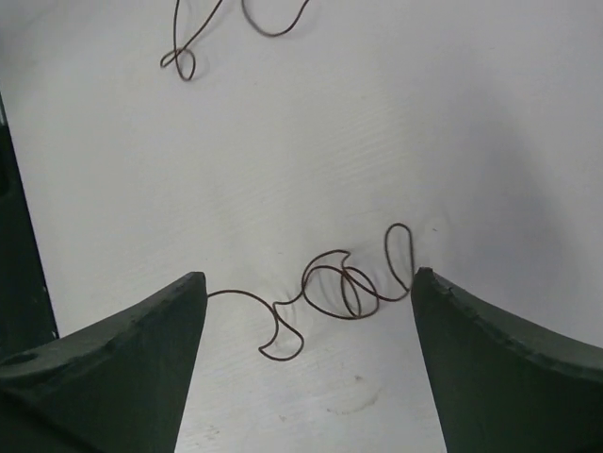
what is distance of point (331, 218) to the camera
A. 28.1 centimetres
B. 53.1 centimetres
A
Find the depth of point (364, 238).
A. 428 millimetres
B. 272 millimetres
B
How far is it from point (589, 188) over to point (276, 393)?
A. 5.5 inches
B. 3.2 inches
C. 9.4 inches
C
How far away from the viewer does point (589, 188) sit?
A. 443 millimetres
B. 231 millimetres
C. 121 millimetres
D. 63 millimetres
B
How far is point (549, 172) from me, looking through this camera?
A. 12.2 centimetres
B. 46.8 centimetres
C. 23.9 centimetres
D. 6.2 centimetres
C
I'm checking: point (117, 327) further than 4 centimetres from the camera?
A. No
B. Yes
B
